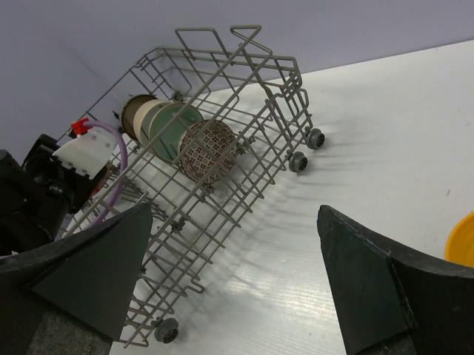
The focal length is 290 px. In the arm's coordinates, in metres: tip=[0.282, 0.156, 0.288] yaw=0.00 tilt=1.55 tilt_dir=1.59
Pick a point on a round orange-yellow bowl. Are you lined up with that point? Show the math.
Round orange-yellow bowl: at (463, 240)
Where the gripper would land if it went straight down: (352, 322)
Offset right in the image: about 0.129 m
Offset up in the image: about 0.047 m
Image right, in the arm's axes = (cos(yaw), sin(yaw)) = (cos(0.00), sin(0.00)) = (1.000, 0.000)
Image up, in the arm's axes = (-sin(yaw), cos(yaw)) = (0.000, 1.000)
Move = offset right * image right + offset up * image up = 0.129 * (1.000, 0.000) + 0.047 * (0.000, 1.000) = (0.129, 0.047) m
Goal = tip + move = (0.282, 0.156) + (0.129, 0.047) = (0.411, 0.203) m
Distance to move = sqrt(0.129^2 + 0.047^2) = 0.137 m
Lined up (within 0.02 m)? 0.137 >= 0.02, so no
